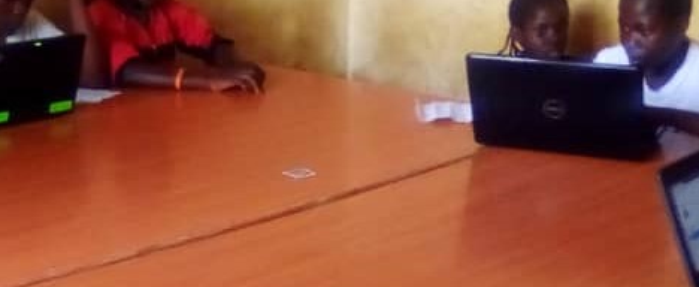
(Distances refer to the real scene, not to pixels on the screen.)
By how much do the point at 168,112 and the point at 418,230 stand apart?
41.6 inches

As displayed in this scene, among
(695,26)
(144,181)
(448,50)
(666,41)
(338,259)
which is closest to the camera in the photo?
(338,259)

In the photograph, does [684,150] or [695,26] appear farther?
[695,26]

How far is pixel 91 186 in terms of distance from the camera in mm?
2234

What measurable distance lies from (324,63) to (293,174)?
2.04m

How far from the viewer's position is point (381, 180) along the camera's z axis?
2.29 metres

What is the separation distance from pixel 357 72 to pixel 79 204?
2374mm

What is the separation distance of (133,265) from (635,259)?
0.77m

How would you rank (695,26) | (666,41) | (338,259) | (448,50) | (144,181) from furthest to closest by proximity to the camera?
(448,50) → (695,26) → (666,41) → (144,181) → (338,259)

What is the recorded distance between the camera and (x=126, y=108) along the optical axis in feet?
9.55

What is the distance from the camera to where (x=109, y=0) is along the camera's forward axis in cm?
338

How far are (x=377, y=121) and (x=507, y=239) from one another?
87 centimetres

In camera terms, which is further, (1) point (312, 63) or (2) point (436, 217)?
(1) point (312, 63)

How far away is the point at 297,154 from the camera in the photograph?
248 cm

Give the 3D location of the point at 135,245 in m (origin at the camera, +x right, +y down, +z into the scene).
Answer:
(-0.34, 0.16, 1.90)

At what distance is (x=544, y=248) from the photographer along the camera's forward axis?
6.31ft

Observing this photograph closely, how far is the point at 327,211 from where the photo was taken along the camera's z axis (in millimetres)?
2094

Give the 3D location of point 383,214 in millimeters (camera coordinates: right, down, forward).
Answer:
(57, 122, 2083)

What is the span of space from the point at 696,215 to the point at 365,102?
54.8 inches

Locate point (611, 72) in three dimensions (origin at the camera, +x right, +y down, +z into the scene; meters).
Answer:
(0.50, -0.13, 2.32)

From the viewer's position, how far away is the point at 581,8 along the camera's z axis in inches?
143

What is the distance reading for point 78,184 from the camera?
224 centimetres

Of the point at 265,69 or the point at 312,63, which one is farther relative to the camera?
the point at 312,63
